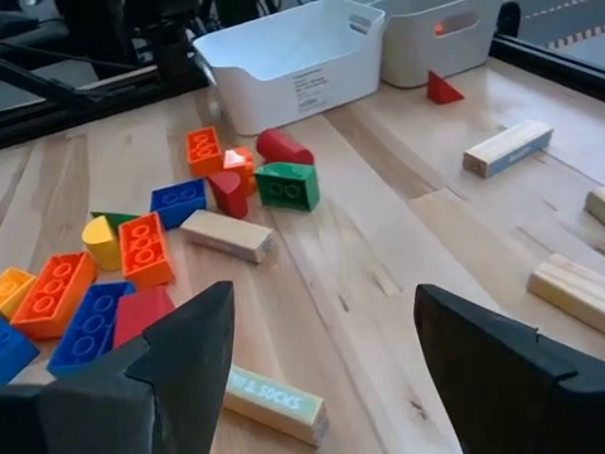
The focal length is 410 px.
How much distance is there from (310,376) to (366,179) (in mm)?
186

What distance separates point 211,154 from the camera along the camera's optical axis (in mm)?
393

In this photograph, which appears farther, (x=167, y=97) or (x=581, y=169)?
(x=167, y=97)

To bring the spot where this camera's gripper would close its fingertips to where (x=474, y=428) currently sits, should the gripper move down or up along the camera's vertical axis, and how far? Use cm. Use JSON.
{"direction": "down", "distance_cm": 2.0}

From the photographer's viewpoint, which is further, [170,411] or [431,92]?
[431,92]

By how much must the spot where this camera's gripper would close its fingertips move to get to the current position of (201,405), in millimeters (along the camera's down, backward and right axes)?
(15, 32, -26)

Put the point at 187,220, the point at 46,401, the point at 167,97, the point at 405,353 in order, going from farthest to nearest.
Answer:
the point at 167,97, the point at 187,220, the point at 405,353, the point at 46,401

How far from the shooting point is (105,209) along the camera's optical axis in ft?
1.271

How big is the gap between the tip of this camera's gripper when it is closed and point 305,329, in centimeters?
14.6

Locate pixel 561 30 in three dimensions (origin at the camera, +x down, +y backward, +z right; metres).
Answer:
(-1.292, -2.743, 1.705)

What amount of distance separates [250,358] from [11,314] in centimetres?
17.9

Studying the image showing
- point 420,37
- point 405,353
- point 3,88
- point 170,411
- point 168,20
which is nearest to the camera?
point 170,411

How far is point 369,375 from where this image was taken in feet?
0.725

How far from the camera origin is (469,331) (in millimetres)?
80

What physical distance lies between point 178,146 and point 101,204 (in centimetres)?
11.1

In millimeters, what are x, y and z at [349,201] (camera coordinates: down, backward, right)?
(-21, -336, 38)

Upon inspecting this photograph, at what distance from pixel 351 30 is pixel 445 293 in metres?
0.484

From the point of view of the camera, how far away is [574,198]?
29.6cm

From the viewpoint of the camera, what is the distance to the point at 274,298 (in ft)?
0.893

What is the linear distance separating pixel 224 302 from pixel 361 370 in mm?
153

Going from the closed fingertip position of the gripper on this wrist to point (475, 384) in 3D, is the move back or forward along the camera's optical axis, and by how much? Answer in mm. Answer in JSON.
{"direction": "back", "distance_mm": 30}

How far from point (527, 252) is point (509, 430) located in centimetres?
22.7

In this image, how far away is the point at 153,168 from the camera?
0.435 m

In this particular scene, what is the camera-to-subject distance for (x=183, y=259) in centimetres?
31.6

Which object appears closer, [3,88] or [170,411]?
[170,411]

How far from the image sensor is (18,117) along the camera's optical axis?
0.567m

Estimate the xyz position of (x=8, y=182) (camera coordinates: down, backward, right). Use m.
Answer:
(-0.053, -0.470, -0.349)
